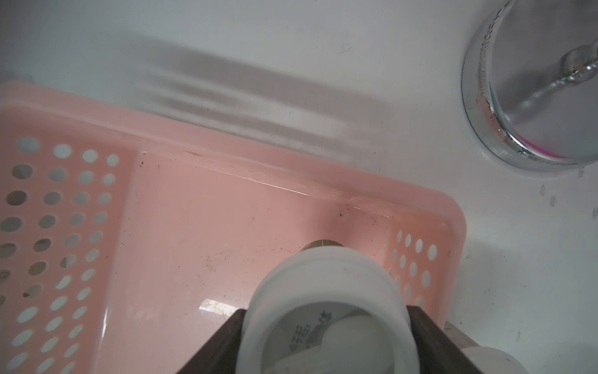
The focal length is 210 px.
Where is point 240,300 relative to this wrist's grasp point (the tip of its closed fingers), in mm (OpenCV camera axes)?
(-70, 38, 94)

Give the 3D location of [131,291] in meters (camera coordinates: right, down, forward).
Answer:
(-0.163, 0.082, 0.188)

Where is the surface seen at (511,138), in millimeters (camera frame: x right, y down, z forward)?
(166, -44, 174)

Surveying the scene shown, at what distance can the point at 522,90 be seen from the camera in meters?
0.173

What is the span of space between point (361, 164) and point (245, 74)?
0.428 ft

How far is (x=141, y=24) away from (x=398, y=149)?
0.839ft

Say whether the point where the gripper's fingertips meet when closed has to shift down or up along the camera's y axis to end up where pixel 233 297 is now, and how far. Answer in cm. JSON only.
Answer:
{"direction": "down", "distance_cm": 3.6}

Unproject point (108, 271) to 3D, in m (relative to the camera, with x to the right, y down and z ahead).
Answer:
(-0.181, 0.063, 0.185)

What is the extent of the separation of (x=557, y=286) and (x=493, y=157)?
128 mm

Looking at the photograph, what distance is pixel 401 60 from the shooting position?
193 mm

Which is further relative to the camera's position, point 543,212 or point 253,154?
point 543,212

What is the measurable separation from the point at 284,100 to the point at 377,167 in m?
0.103

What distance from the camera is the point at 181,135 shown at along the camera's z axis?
0.352 feet

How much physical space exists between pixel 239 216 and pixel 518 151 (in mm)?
244

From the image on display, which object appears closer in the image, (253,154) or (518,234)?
(253,154)

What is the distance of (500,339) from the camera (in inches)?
7.61

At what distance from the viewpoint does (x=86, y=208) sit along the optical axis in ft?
0.526

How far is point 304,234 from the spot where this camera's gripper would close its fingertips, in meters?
0.096

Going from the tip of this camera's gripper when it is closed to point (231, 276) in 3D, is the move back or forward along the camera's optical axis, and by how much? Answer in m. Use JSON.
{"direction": "forward", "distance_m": 0.094}

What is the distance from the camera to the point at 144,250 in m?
0.188

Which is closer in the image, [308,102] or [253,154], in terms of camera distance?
[253,154]

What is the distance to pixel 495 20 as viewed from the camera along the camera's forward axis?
181 mm

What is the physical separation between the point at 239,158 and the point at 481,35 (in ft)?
0.768

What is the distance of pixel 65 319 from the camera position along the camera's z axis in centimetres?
16.5

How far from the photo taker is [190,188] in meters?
0.188
